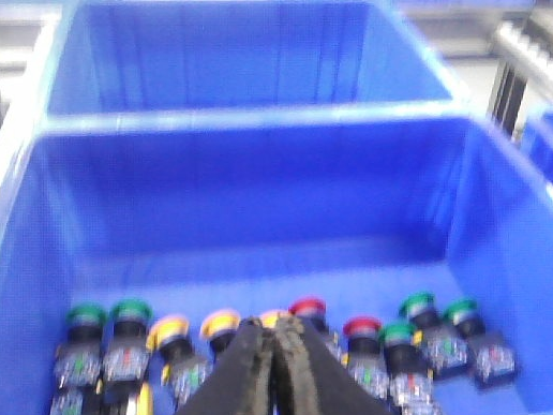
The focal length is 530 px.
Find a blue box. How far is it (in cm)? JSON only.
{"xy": [124, 56], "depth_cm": 72.2}
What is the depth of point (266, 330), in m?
0.10
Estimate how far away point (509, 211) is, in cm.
46.3
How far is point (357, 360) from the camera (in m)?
0.45
